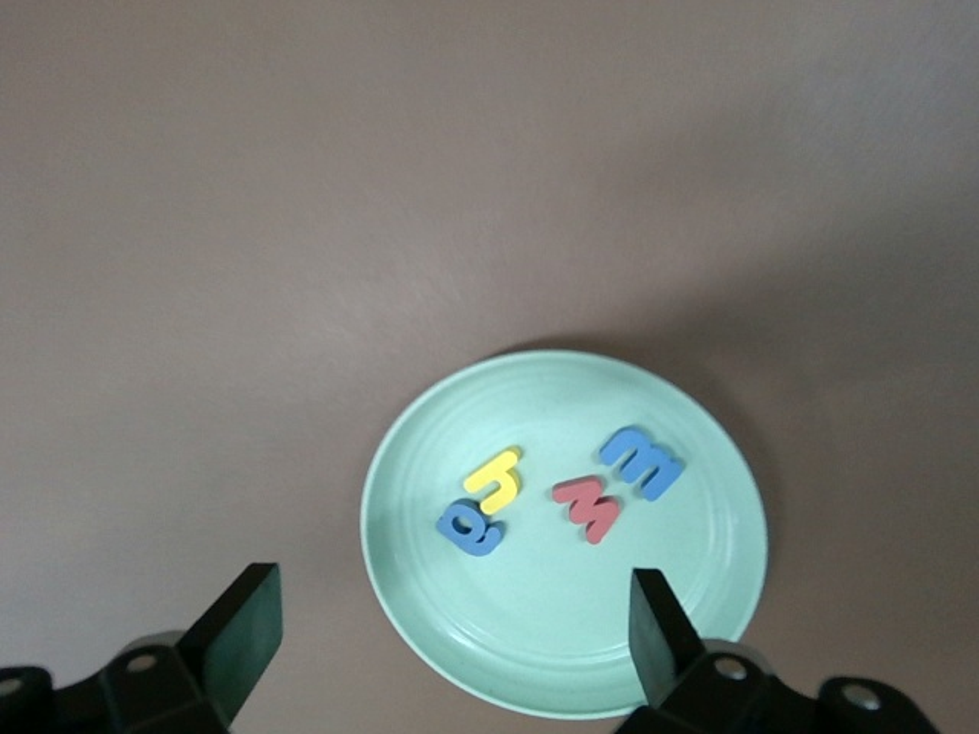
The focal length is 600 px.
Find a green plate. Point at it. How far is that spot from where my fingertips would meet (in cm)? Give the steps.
Where the fingertips would meet: pixel (457, 597), depth ≈ 16.4 cm
Green plate: pixel (522, 623), depth ≈ 32.4 cm
Forward = object depth - fingertip depth = 32.4 - 16.4 = 16.0 cm
Right of the fingertips ≈ 2.6 cm
Down from the fingertips ≈ 7.5 cm
Distance = sqrt(forward^2 + right^2 + down^2) = sqrt(16.0^2 + 2.6^2 + 7.5^2) = 17.9 cm
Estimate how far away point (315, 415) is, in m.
0.33
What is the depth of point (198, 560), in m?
0.36
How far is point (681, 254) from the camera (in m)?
0.28
